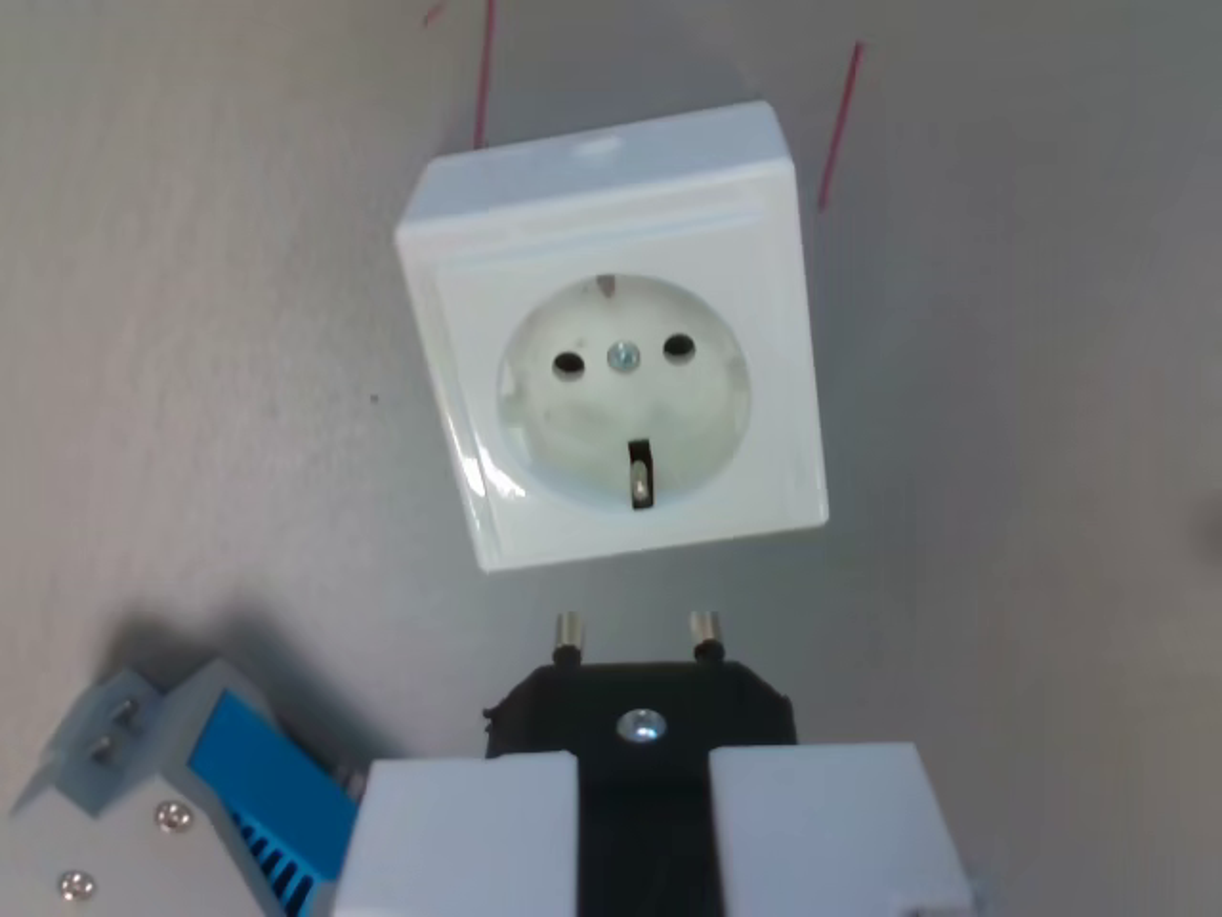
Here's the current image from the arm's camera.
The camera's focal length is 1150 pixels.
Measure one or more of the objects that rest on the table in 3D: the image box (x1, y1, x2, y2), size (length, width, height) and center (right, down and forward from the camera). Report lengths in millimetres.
white power socket: [397, 103, 827, 569], [62, 59, 52], [3, -23, 202] mm

